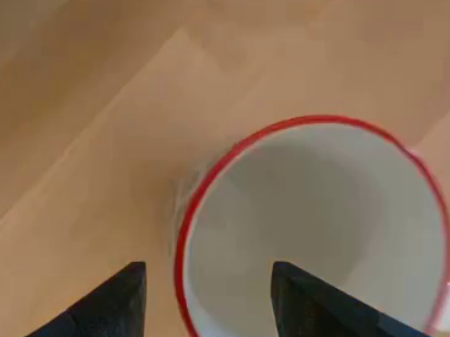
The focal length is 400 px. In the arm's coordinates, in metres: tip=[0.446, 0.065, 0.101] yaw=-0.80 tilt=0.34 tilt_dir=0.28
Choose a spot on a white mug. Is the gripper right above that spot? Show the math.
White mug: at (269, 188)
Going straight down, the gripper lands at: (157, 233)
Error right in the picture ≈ 0.056 m
Error up in the picture ≈ 0.023 m
Picture right, in the arm's axes = (cos(yaw), sin(yaw)) = (cos(-0.80), sin(-0.80)) = (0.697, -0.717)
Picture up, in the arm's axes = (-sin(yaw), cos(yaw)) = (0.717, 0.697)
Move = error right × picture right + error up × picture up = 0.056 × (0.697, -0.717) + 0.023 × (0.717, 0.697) = (0.056, -0.024) m
Goal = tip + move = (0.446, 0.065) + (0.056, -0.024) = (0.502, 0.041) m
Length of the move = √(0.056² + (-0.024)²) = 0.061 m
Lined up (within 0.02 m)? 0.061 ≥ 0.02, so no
